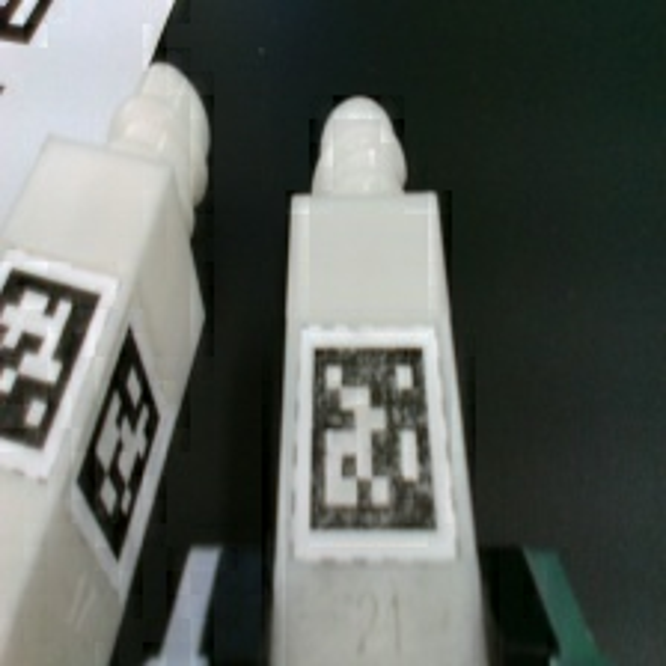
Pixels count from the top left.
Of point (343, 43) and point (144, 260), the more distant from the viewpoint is point (343, 43).
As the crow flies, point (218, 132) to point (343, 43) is 1.9 inches.
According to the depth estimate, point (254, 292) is 5.0 inches from the camera.
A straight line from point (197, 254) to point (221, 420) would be 1.3 inches long.
